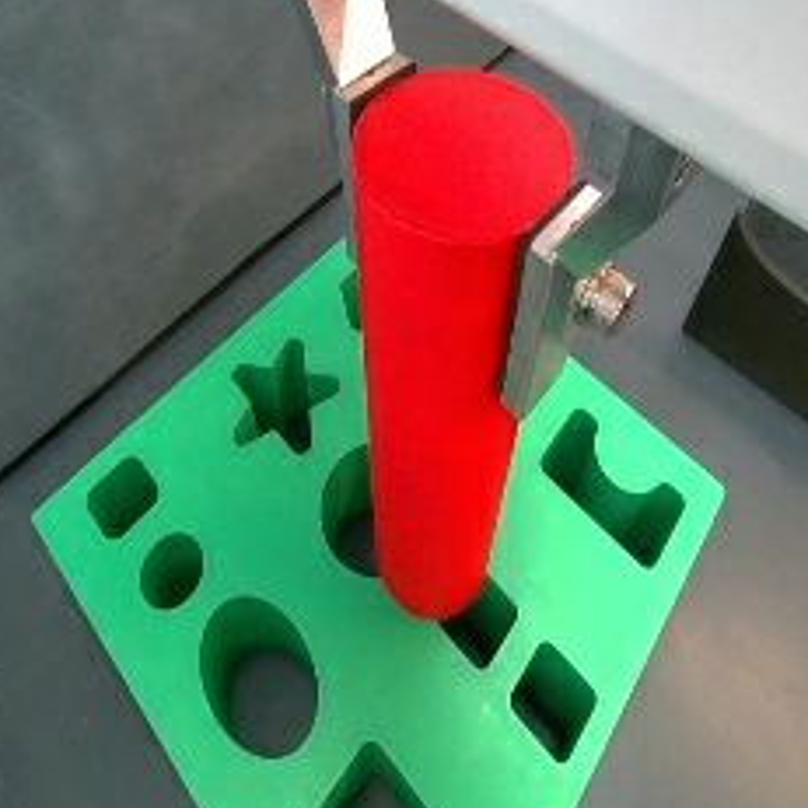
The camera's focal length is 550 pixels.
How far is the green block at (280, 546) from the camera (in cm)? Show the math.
Physical span ≈ 24.6 cm
Opposite edges: (99, 454), (616, 717)
Apparent span = √((616 - 99)² + (717 - 454)²) = 580 px
Depth = focal length · physical span / apparent span = 550 · 24.6 / 580 = 23.3 cm
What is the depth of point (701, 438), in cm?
33.5
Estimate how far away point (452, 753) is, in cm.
20.7
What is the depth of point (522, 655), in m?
0.224
